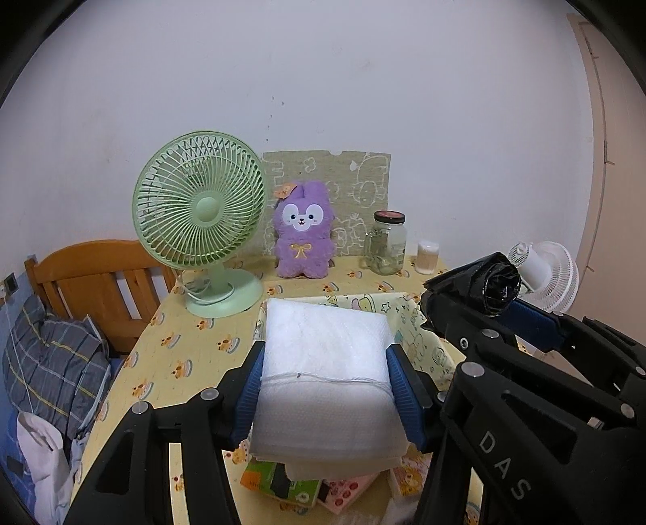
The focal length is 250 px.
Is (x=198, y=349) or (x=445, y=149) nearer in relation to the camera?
(x=198, y=349)

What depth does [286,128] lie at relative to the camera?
492 millimetres

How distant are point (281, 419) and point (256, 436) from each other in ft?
0.039

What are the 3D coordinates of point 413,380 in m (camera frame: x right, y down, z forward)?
(0.032, 0.036, 0.082)

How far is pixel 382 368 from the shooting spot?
0.329ft

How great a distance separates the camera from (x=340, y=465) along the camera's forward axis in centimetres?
8.2

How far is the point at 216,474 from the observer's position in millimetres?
40

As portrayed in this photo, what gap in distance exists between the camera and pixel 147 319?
0.657 m

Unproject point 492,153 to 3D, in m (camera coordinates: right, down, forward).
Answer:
(0.503, -0.388, 0.551)

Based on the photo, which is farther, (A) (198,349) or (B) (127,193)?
(B) (127,193)

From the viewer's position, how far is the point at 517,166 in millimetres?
572

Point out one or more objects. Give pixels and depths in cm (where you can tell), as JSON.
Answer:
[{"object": "purple toy", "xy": [302, 232], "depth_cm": 51.8}, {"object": "chair", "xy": [101, 279]}, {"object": "jar", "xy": [385, 244], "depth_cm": 53.6}]

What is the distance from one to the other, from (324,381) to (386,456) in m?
0.041

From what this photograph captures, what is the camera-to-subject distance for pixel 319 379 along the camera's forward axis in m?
0.091

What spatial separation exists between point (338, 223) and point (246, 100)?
38.9 cm

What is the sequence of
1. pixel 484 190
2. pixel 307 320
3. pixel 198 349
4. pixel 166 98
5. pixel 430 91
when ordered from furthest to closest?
pixel 484 190 → pixel 430 91 → pixel 166 98 → pixel 198 349 → pixel 307 320

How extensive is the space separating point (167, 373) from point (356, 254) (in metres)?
0.529

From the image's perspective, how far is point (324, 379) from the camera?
0.092 meters
